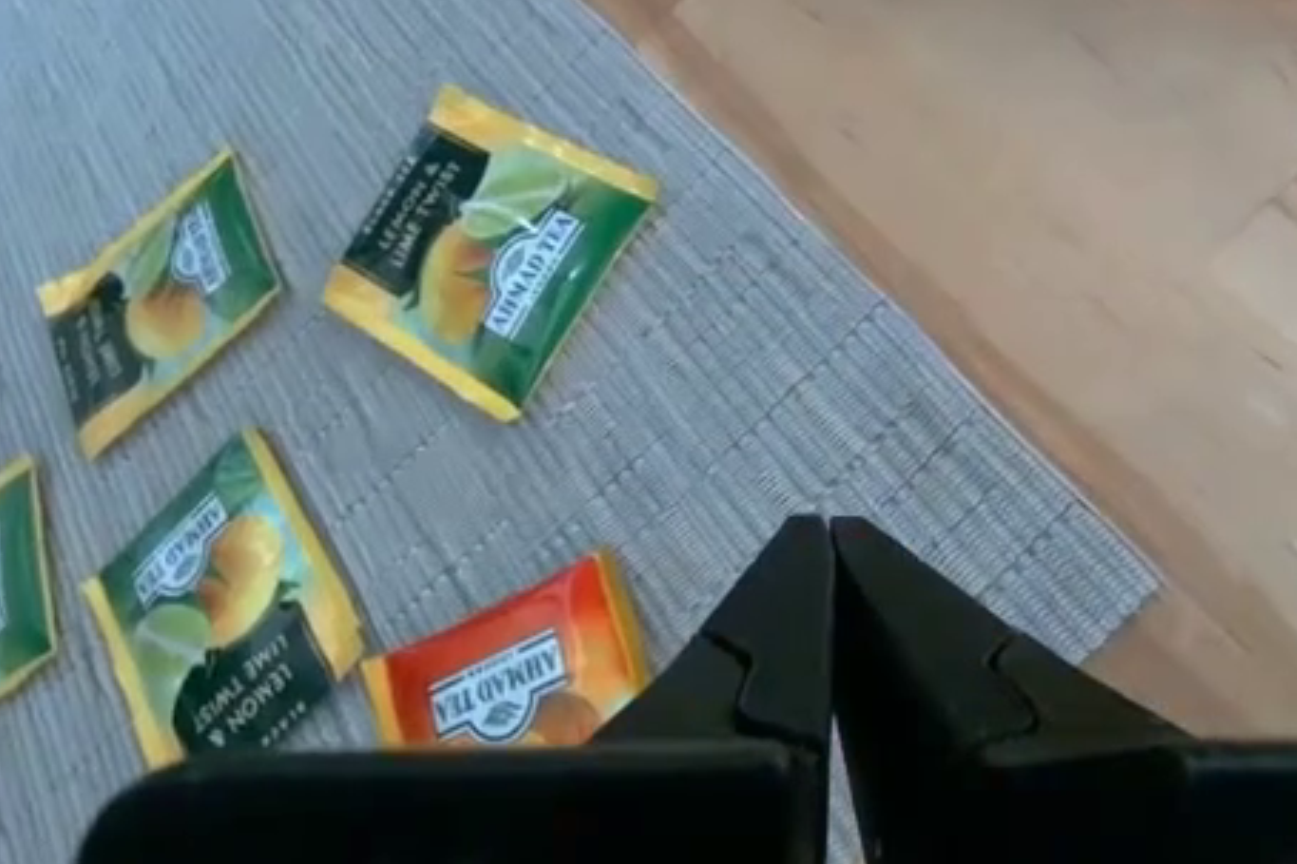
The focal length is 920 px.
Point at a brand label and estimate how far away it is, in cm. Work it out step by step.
Pixel: (486, 700)
Opposite edges: (485, 662), (521, 733)
Size in the image = sqrt((521 - 485)**2 + (733 - 662)**2) = 80 px
Real size ~ 1.6 cm
Depth = focal length * real size / size in the image = 920 * 1.6 / 80 = 18.4 cm
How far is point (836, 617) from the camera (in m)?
0.082
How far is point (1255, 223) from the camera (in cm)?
16.0
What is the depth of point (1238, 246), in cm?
16.0
